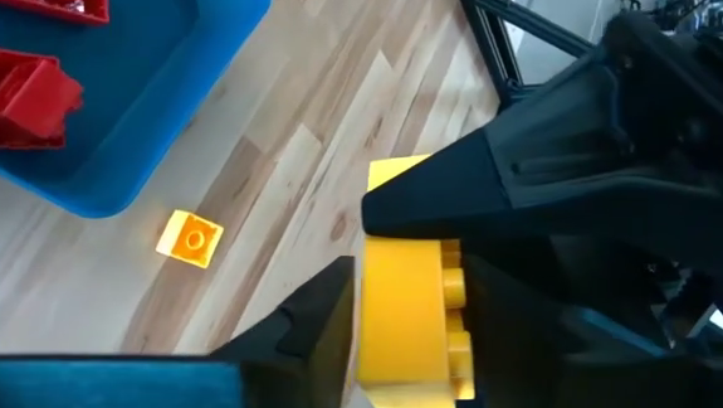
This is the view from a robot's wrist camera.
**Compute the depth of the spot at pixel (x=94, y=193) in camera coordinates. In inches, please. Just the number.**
9.4

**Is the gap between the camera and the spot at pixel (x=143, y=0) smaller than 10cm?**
no

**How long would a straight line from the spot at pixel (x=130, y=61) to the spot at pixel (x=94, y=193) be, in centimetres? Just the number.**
9.5

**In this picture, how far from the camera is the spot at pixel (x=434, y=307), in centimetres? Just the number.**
9.7

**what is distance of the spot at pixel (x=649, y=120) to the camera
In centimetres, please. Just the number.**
9.6

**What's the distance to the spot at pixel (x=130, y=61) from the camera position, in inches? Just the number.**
10.8

